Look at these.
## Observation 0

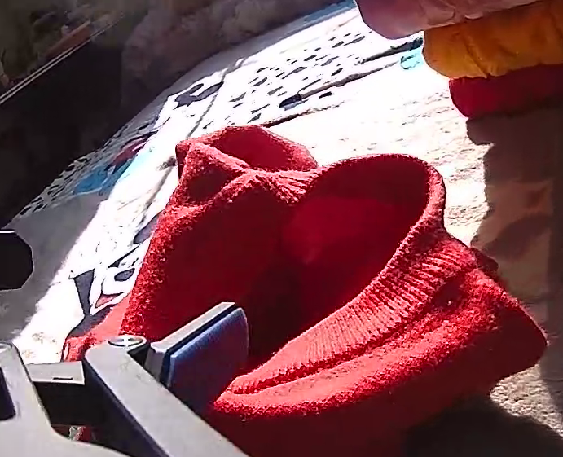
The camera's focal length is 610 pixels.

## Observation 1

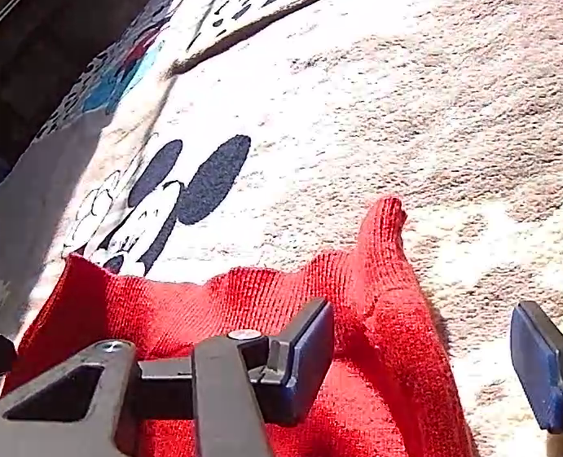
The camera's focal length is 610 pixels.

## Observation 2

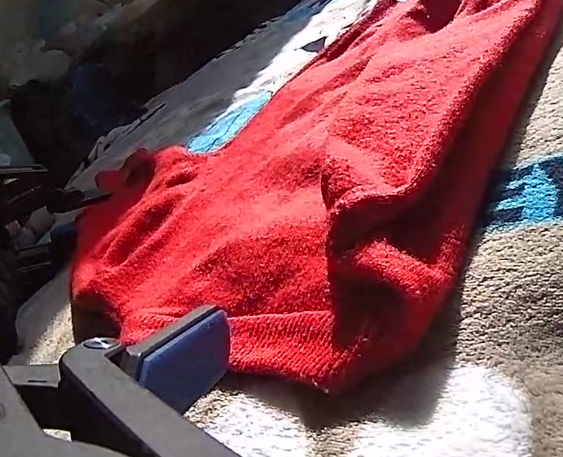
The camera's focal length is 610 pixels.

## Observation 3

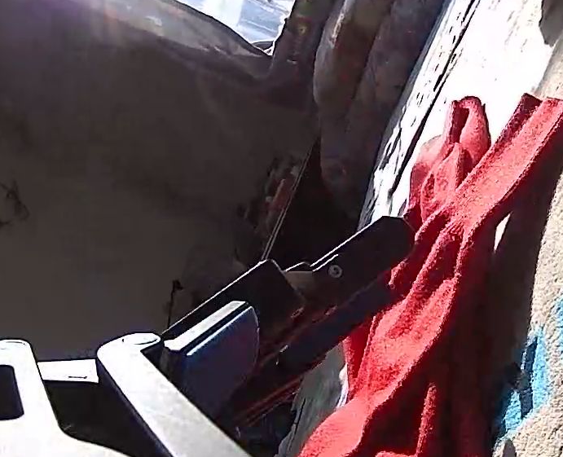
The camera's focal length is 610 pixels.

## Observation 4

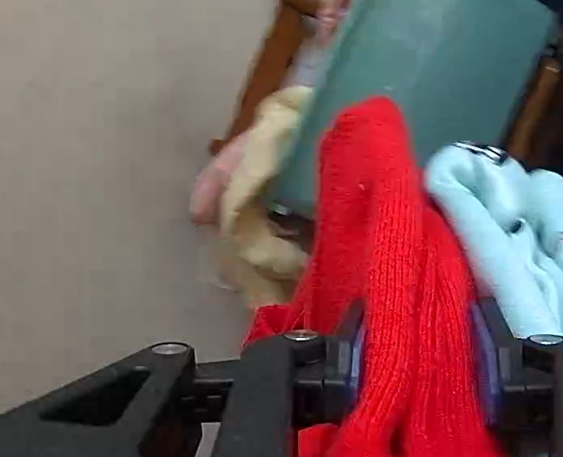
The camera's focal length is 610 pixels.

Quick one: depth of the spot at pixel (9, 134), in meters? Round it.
1.44
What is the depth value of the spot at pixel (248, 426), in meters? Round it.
0.07
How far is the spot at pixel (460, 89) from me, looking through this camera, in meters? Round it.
0.87
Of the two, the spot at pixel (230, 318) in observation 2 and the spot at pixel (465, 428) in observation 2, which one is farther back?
spot at pixel (230, 318) in observation 2
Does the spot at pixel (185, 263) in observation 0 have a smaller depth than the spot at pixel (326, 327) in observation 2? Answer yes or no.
no
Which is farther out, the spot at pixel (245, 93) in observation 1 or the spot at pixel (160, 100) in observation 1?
spot at pixel (160, 100) in observation 1
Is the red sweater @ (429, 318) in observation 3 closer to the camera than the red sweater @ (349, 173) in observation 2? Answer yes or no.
no
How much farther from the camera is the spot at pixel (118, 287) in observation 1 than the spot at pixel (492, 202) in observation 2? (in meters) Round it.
0.13
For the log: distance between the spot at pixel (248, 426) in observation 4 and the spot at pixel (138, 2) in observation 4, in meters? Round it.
1.43
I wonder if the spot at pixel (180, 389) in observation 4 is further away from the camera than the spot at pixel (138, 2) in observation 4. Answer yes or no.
no
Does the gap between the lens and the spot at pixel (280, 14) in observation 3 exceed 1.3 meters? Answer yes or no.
yes
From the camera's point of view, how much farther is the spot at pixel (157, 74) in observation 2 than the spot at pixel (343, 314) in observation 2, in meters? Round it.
1.51
